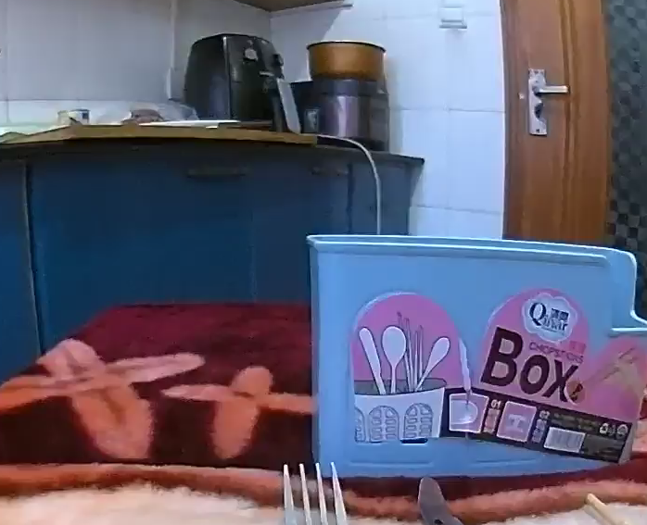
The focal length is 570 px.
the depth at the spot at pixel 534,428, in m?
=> 0.264m.
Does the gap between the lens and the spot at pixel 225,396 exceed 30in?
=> No.
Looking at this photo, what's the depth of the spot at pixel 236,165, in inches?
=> 40.3in.
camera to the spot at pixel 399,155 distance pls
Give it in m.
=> 1.582m.
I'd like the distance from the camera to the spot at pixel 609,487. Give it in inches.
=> 9.8in.
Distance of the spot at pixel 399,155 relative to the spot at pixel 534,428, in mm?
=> 1375mm.
